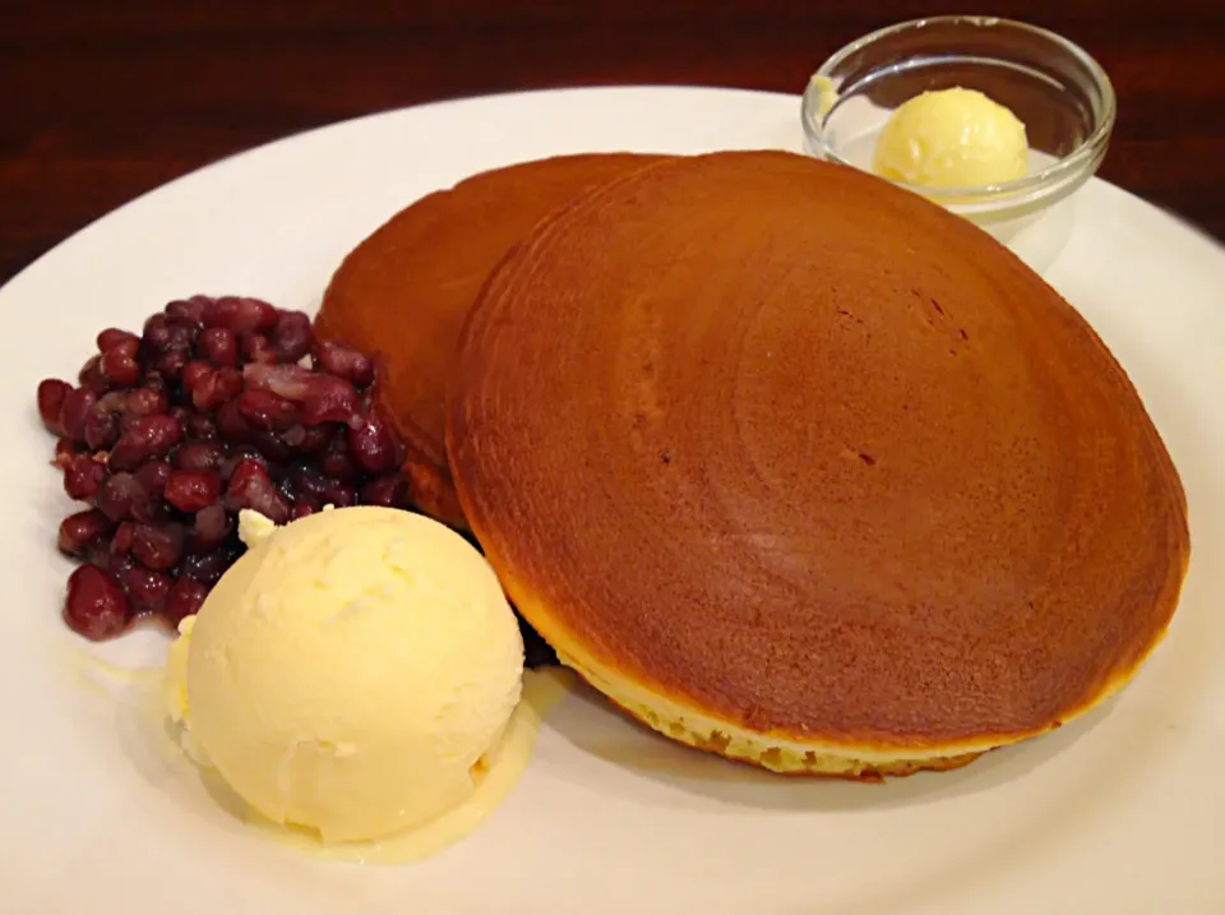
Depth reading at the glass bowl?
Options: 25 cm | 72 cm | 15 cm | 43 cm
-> 43 cm
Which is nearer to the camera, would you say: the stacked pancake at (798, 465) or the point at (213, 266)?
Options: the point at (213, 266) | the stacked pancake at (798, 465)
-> the stacked pancake at (798, 465)
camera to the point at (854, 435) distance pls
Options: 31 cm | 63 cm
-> 31 cm
